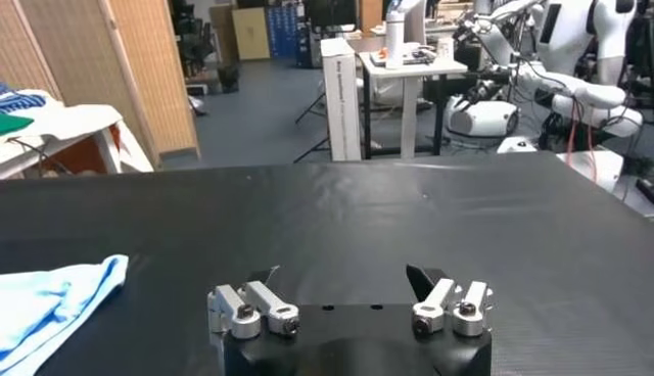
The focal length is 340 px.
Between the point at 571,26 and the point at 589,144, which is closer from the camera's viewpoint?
the point at 571,26

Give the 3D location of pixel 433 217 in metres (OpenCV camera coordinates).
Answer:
(0.135, 0.030, 0.434)

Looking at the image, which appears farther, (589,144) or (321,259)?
(589,144)

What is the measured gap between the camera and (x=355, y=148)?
4.331 feet

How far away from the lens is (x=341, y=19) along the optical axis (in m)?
1.932

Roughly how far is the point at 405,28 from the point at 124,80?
180.6 centimetres

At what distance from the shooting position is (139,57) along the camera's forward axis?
2.225 meters

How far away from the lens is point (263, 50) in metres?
7.280

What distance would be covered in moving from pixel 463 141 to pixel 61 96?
281.0 cm

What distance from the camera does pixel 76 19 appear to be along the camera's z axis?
6.102ft

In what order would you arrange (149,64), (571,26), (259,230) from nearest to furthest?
(259,230) < (571,26) < (149,64)

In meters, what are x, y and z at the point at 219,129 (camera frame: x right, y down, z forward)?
(-1.122, -0.658, 3.425)

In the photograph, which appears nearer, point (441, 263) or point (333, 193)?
point (441, 263)

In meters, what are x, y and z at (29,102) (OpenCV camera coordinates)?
(-0.962, -0.292, 1.067)

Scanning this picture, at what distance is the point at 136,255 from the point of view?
0.409 m

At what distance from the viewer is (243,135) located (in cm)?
321.8

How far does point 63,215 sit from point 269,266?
0.363m

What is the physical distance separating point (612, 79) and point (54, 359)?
1.863 meters

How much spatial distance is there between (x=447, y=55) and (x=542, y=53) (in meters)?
0.676

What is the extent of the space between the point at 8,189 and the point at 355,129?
98.9 centimetres

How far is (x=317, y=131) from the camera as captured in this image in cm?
315.6

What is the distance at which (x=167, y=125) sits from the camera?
8.380 feet

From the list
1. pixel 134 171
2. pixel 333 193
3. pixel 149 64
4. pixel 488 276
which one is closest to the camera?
pixel 488 276
